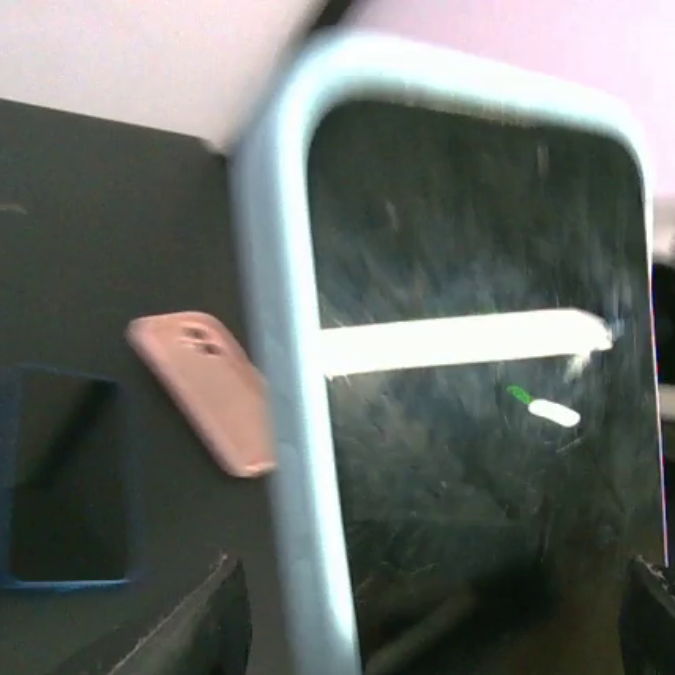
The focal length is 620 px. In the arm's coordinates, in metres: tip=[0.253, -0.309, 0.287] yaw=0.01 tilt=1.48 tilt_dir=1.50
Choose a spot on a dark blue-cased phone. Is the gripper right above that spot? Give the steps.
Dark blue-cased phone: pixel (62, 524)
Where the gripper would land: (434, 597)
Gap right in the image ≈ -0.053 m
Gap up in the image ≈ 0.180 m
Image right, in the arm's axes = (cos(yaw), sin(yaw)) = (cos(0.01), sin(0.01)) = (1.000, 0.010)
Image up, in the arm's axes = (-sin(yaw), cos(yaw)) = (-0.010, 1.000)
Move = gap right * image right + gap up * image up = -0.053 * (1.000, 0.010) + 0.180 * (-0.010, 1.000) = (-0.055, 0.179) m
New position = tip + move = (0.253, -0.309) + (-0.055, 0.179) = (0.198, -0.130) m
Distance to move = sqrt((-0.055)^2 + 0.179^2) = 0.187 m
Lined up (within 0.02 m)? 0.187 >= 0.02, so no
